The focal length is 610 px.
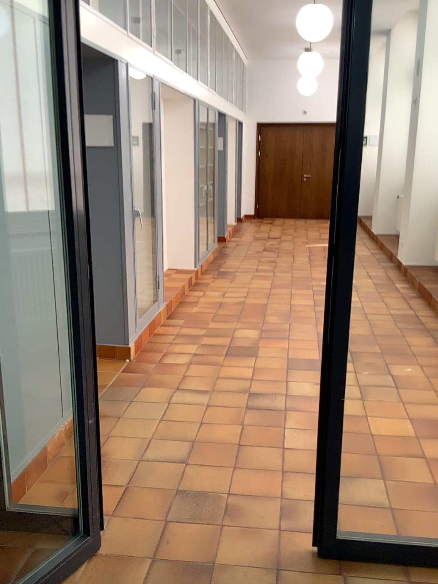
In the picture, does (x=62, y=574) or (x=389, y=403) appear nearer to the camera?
(x=62, y=574)

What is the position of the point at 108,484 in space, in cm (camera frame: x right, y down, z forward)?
(-53, 93, 294)

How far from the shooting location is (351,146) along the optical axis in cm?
198

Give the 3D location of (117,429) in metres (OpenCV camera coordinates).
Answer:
(-0.58, 0.80, 3.52)

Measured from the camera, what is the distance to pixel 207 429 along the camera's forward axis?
11.5 ft

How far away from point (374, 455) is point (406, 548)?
878mm

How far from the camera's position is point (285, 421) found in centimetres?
360

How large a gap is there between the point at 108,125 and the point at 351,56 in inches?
113

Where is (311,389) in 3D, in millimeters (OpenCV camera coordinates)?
(612, 643, 4049)

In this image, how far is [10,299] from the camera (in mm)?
2641

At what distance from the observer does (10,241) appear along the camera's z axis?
8.70 feet

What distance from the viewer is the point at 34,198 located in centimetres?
283

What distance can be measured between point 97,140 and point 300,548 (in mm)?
3139

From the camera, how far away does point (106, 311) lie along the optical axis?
4719mm

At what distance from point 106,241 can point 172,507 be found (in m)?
2.41

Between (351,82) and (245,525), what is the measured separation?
5.94 feet

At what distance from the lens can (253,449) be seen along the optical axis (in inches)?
129

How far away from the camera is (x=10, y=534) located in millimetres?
2571

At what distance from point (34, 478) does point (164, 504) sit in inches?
27.6
